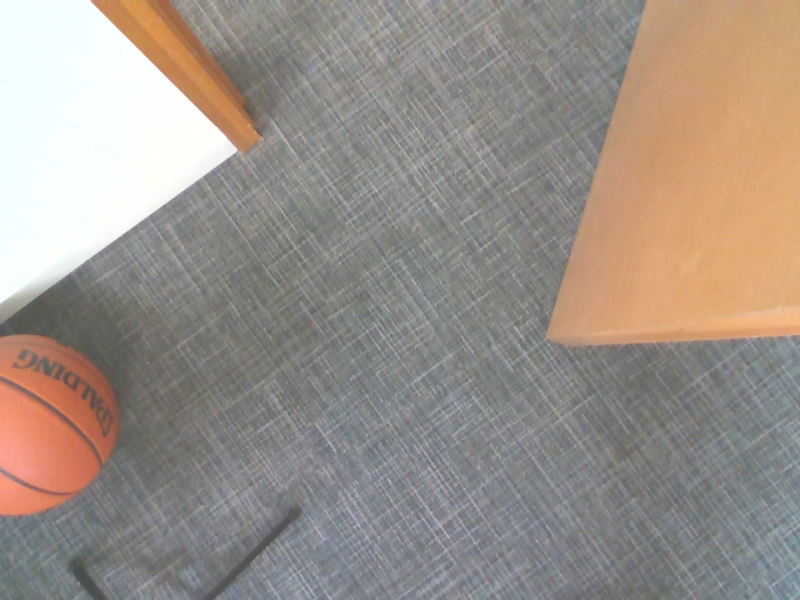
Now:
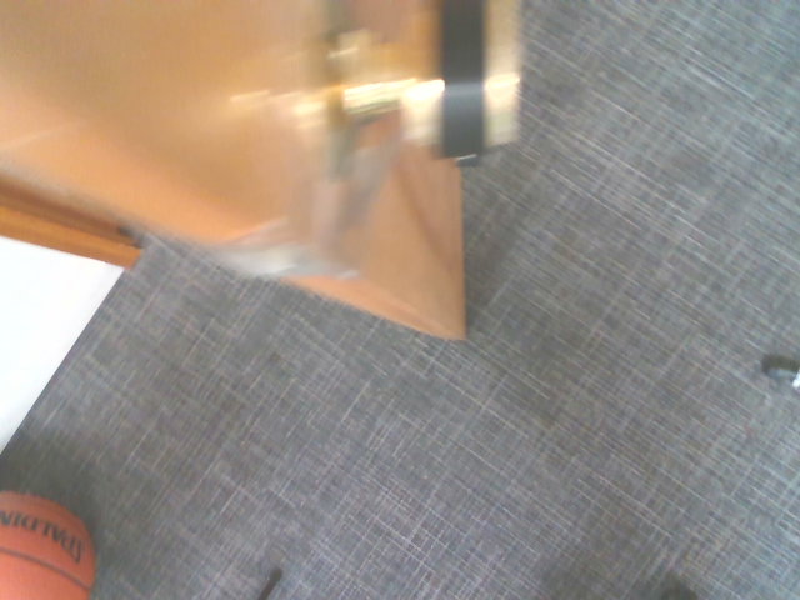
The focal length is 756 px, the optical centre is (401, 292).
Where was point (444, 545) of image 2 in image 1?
[474, 541]
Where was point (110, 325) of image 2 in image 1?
[203, 203]
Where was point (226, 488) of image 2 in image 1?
[271, 409]
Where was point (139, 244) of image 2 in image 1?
[260, 130]
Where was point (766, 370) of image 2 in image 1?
out of view
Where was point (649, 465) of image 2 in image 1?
[704, 530]
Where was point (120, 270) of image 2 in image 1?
[234, 150]
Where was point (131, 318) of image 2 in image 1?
[228, 203]
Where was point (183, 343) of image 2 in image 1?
[274, 247]
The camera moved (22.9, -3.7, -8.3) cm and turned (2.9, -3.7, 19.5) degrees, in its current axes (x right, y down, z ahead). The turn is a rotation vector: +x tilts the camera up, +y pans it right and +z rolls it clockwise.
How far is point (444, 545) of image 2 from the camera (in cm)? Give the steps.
Match in image 1: (474, 541)
Lens distortion: small
Without the rotation = (474, 541) rotated by (-2.9, 3.7, -19.5) degrees = (613, 538)
Parallax in x = 613 - 444 = 169 px
Pixels from centre = 613 - 401 = 212 px
Depth = (focal length · move right - pixels from centre · move ahead) / parallax = (756 · 22.9 - 212 · (-8.3)) / 169 = (17312.4 - (-1759.6)) / 169 = 19072 / 169 = 112.9 cm
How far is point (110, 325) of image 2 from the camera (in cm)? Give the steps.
Match in image 1: (203, 203)
Lens distortion: small
Without the rotation = (203, 203) rotated by (-2.9, 3.7, -19.5) degrees = (242, 304)
Parallax in x = 242 - 110 = 132 px
Pixels from centre = 242 - 401 = -159 px
Depth = (focal length · move right - pixels from centre · move ahead) / parallax = (756 · 22.9 - (-159) · (-8.3)) / 132 = (17312.4 - 1319.7) / 132 = 15992.7 / 132 = 121.2 cm
